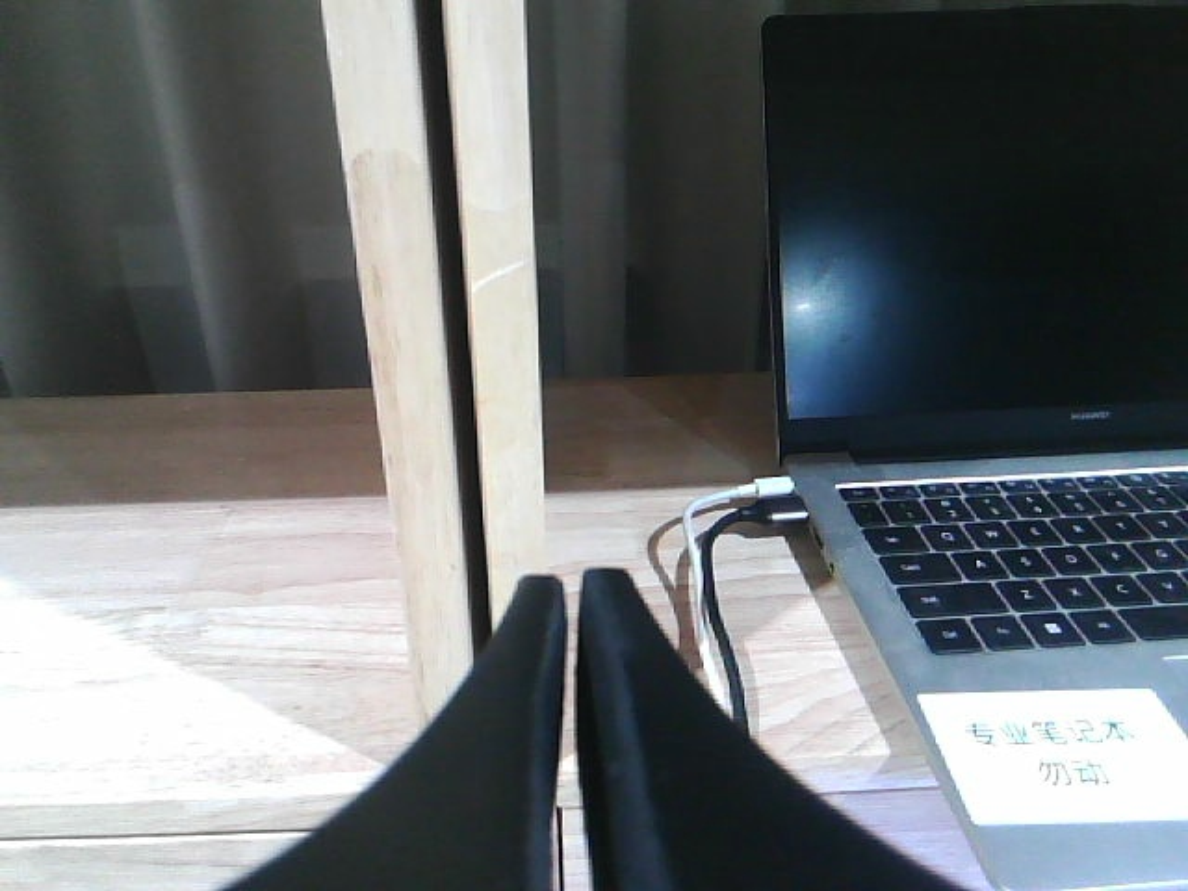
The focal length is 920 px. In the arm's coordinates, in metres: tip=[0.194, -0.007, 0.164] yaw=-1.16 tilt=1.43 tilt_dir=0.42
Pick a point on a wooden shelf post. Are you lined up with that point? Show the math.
Wooden shelf post: pixel (437, 335)
Going straight down, the gripper lands: below the picture
Error right in the picture ≈ -0.034 m
Error up in the picture ≈ 0.122 m
Picture right, in the arm's axes = (cos(yaw), sin(yaw)) = (cos(-1.16), sin(-1.16)) = (0.399, -0.917)
Picture up, in the arm's axes = (-sin(yaw), cos(yaw)) = (0.917, 0.399)
Move = error right × picture right + error up × picture up = -0.034 × (0.399, -0.917) + 0.122 × (0.917, 0.399) = (0.098, 0.080) m
Target = tip + move = (0.194, -0.007) + (0.098, 0.080) = (0.292, 0.073) m
Length of the move = √(0.098² + 0.080²) = 0.127 m
Lined up (within 0.02 m)? 0.127 ≥ 0.02, so no
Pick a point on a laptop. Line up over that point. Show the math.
Laptop: pixel (1003, 372)
Going straight down, the gripper lands: below the picture
Error right in the picture ≈ 0.209 m
Error up in the picture ≈ 0.310 m
Picture right, in the arm's axes = (cos(yaw), sin(yaw)) = (cos(-1.16), sin(-1.16)) = (0.399, -0.917)
Picture up, in the arm's axes = (-sin(yaw), cos(yaw)) = (0.917, 0.399)
Move = error right × picture right + error up × picture up = 0.209 × (0.399, -0.917) + 0.310 × (0.917, 0.399) = (0.368, -0.068) m
Target = tip + move = (0.194, -0.007) + (0.368, -0.068) = (0.562, -0.075) m
Length of the move = √(0.368² + (-0.068)²) = 0.374 m
Already lined up (within 0.02 m)? 0.374 ≥ 0.02, so no
